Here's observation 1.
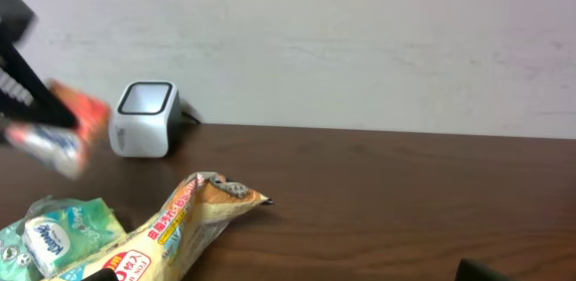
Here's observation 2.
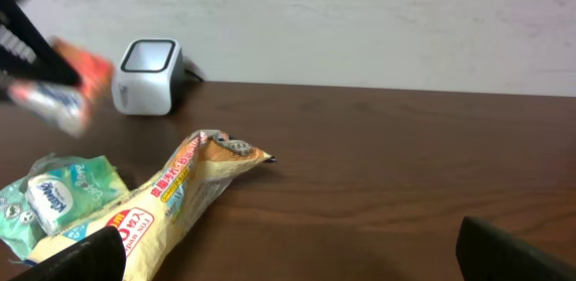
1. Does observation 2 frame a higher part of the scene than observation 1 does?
no
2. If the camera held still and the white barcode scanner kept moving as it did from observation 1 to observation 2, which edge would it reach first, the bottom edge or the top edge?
the top edge
